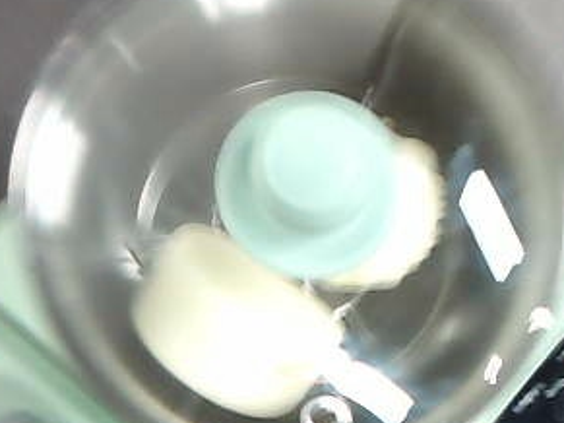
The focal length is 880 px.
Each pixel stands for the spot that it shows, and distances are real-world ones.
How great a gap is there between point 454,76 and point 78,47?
0.104 metres

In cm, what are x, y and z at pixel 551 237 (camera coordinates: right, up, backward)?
(7.7, -0.7, -24.6)

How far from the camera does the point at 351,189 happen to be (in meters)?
0.206

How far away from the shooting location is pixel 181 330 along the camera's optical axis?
24.9 centimetres

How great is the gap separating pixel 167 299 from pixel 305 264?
49 millimetres

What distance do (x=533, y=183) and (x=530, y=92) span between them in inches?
1.02

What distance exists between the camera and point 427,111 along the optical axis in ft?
0.852

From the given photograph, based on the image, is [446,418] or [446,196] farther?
[446,196]

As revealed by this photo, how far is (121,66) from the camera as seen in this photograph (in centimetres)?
25.0

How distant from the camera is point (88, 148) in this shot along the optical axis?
9.88 inches

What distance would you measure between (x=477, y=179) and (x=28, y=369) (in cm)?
15.7

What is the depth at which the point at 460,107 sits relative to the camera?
0.831ft

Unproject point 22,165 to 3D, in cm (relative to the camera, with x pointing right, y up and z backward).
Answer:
(-6.9, 1.2, -24.5)

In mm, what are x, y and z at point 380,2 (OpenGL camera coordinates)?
(28, 60, -255)

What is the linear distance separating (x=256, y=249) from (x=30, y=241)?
0.063 m

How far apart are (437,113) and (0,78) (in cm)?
22.7

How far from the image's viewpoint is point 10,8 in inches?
16.26

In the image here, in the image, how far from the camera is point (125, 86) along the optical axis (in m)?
0.252

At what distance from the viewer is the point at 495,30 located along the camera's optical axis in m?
0.251
